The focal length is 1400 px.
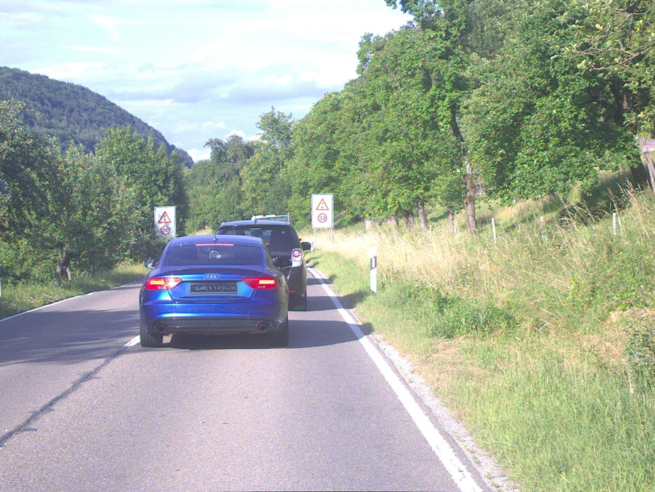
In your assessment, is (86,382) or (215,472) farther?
(86,382)

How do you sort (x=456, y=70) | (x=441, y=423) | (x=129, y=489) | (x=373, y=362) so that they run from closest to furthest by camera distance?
(x=129, y=489)
(x=441, y=423)
(x=373, y=362)
(x=456, y=70)

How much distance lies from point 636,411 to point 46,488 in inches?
151

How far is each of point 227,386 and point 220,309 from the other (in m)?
3.15

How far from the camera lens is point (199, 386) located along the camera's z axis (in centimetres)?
1323

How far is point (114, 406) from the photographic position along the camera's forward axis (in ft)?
38.5

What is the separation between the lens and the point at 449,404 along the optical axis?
12.2 metres

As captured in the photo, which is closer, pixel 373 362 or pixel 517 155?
pixel 373 362

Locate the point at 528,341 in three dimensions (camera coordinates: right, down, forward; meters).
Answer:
(2.39, 1.12, 16.66)

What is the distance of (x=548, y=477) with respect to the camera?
812 centimetres

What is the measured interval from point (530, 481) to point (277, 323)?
8.33m

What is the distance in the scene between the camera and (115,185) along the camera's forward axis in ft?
197

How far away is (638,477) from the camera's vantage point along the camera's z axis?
756 centimetres

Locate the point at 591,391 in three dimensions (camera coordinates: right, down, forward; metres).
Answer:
(1.88, 1.02, 9.98)

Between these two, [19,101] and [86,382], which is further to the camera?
[19,101]

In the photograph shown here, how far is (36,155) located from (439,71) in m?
12.5

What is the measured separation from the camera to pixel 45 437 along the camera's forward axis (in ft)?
32.8

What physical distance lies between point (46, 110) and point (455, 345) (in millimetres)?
25618

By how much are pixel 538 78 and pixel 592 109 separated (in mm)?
1613

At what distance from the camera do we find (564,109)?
36.3m

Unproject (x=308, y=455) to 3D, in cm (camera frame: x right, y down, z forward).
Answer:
(-12, 137, 927)

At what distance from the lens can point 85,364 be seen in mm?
15545

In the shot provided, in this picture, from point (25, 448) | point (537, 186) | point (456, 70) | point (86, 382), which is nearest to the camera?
point (25, 448)
